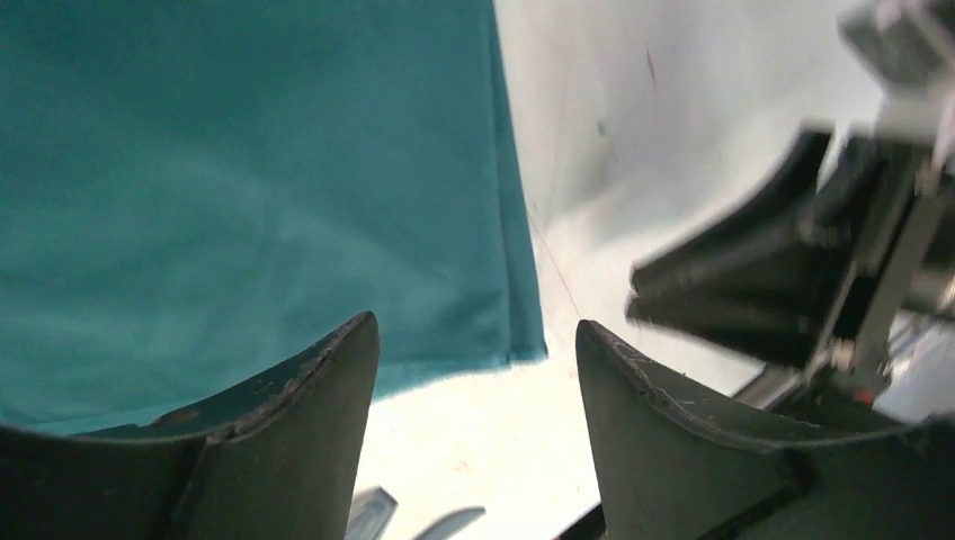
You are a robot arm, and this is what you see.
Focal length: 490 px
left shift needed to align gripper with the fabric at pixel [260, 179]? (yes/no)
Yes.
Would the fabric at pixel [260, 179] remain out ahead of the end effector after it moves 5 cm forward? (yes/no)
Yes.
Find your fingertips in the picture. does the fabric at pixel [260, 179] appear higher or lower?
Higher.
